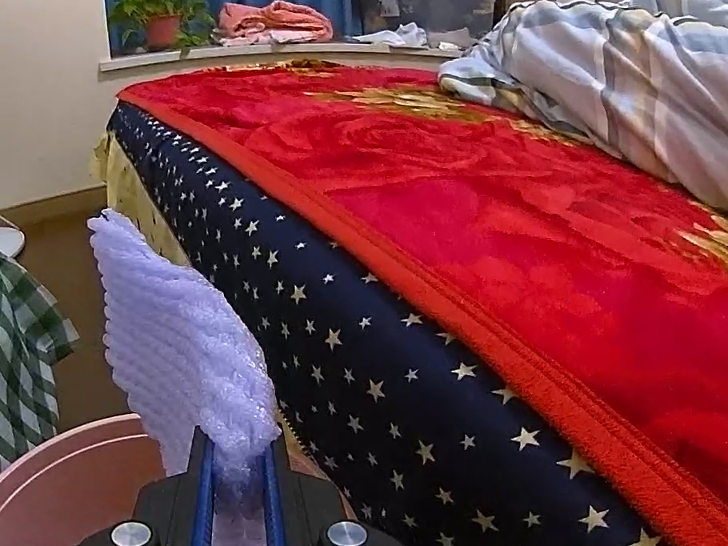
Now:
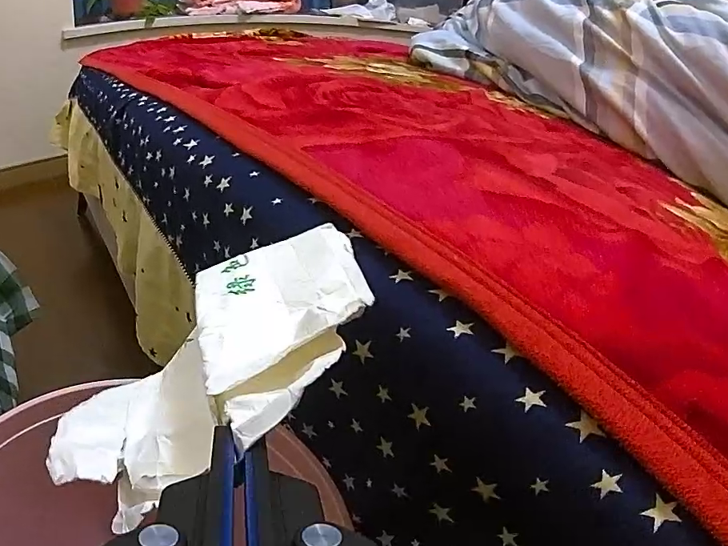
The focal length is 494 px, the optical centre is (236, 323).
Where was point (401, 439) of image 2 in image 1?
[410, 473]
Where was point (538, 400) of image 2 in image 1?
[531, 439]
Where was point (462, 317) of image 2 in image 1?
[466, 359]
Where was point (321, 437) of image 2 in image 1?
[341, 468]
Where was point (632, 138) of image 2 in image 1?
[653, 162]
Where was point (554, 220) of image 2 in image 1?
[563, 259]
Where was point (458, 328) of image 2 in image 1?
[461, 370]
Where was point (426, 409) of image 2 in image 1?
[431, 446]
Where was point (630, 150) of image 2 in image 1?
[651, 174]
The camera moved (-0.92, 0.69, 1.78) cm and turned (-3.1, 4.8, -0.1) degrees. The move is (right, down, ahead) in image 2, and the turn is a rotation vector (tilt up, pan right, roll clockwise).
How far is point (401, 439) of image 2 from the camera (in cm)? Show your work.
Same point in image 1: (410, 473)
Lens distortion: too large to triangulate
Depth ≈ 19.3 cm
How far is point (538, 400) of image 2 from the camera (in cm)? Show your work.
Same point in image 1: (531, 439)
Lens distortion: too large to triangulate
Depth ≈ 14.0 cm
